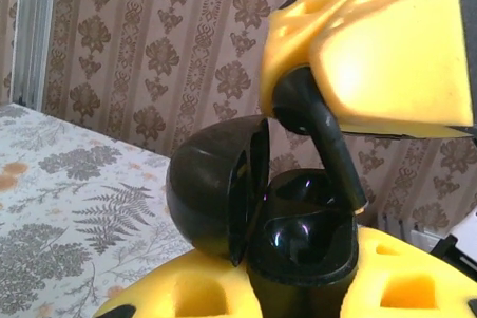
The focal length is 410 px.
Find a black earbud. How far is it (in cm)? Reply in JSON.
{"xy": [321, 136], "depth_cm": 8.2}
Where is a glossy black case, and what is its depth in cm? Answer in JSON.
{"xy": [294, 242], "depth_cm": 8.0}
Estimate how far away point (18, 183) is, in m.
0.558
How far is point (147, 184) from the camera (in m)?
0.643
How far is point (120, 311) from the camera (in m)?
0.061
